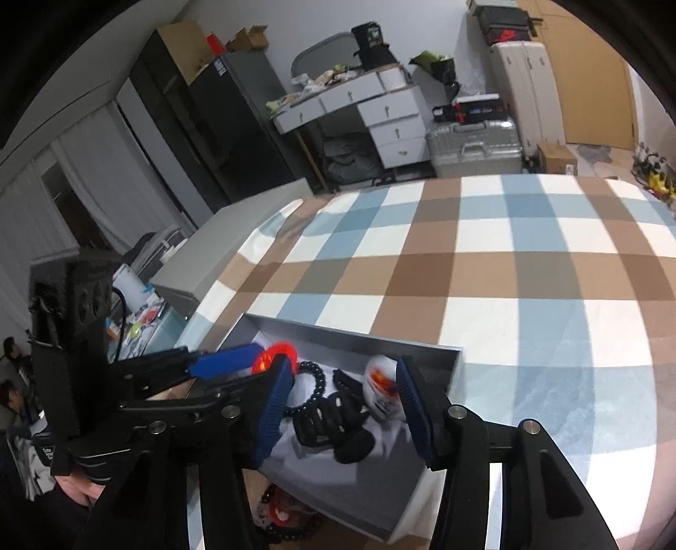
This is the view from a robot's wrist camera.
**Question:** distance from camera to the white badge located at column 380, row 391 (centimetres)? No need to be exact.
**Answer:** 15 cm

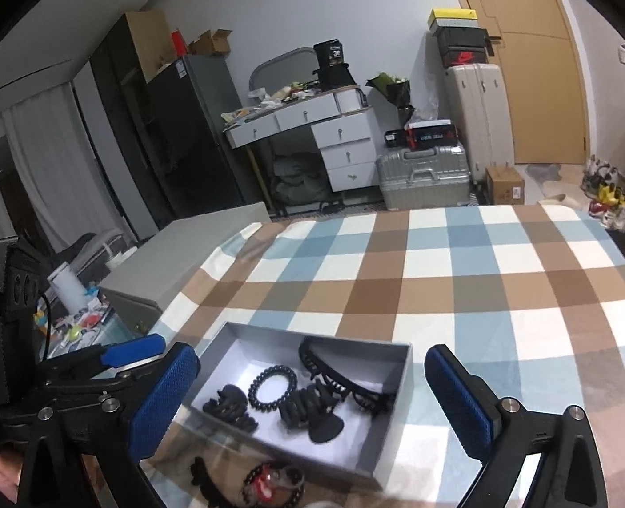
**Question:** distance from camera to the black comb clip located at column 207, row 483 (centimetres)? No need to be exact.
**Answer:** 16 cm

